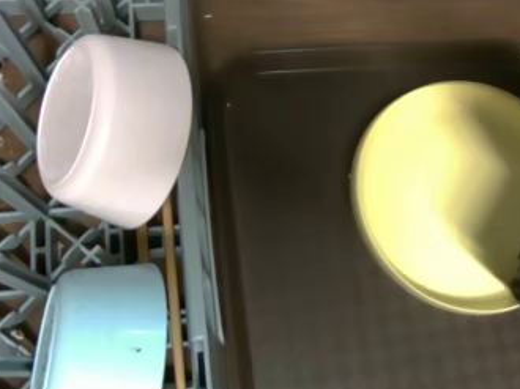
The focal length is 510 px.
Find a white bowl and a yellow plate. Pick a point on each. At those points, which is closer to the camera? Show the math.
White bowl: at (118, 104), depth: about 26.7 cm
Yellow plate: at (465, 170), depth: about 41.5 cm
Compare the depths: 26.7 < 41.5
Closer: white bowl
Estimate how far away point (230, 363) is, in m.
0.354
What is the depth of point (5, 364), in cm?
33.6
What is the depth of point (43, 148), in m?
0.299
